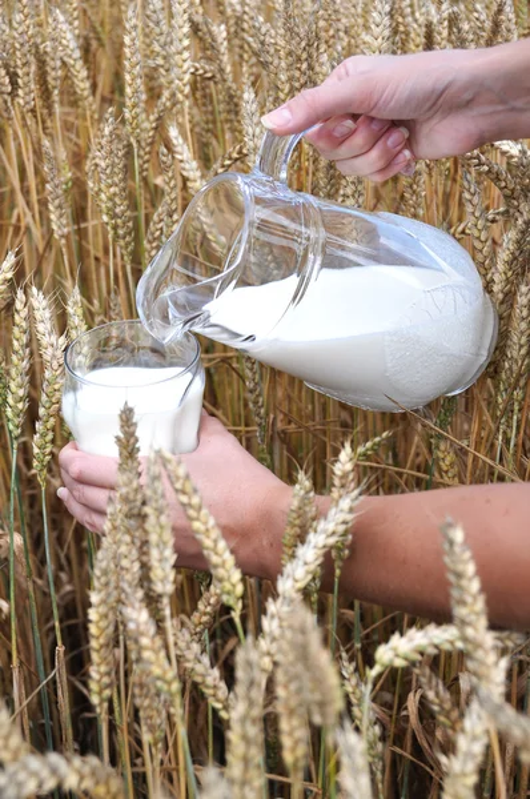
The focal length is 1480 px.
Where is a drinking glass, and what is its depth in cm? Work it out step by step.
Position in the image: (135, 385)
Edges: (65, 377), (201, 401)
Size in the image = √((201 - 65)² + (401 - 377)²) = 138 px
Physical size ≈ 8.2 cm
Depth = focal length · physical size / size in the image = 1480 · 8.2 / 138 = 87.9 cm
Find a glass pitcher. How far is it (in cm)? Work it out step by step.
Position in the image: (321, 289)
Edges: (169, 239), (492, 348)
Size in the image = √((492 - 169)² + (348 - 239)²) = 341 px
Physical size ≈ 20.9 cm
Depth = focal length · physical size / size in the image = 1480 · 20.9 / 341 = 90.7 cm
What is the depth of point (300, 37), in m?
1.00
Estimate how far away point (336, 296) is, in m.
0.89
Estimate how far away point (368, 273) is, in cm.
90.2
